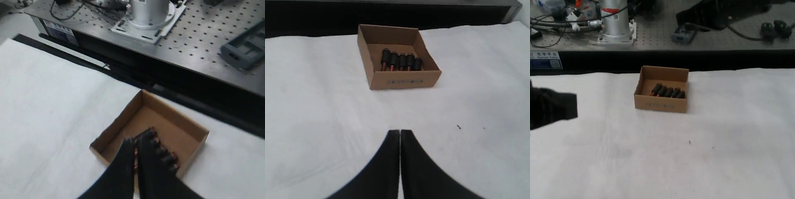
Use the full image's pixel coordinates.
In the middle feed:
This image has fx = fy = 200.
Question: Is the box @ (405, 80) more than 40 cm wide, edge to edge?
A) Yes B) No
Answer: B)

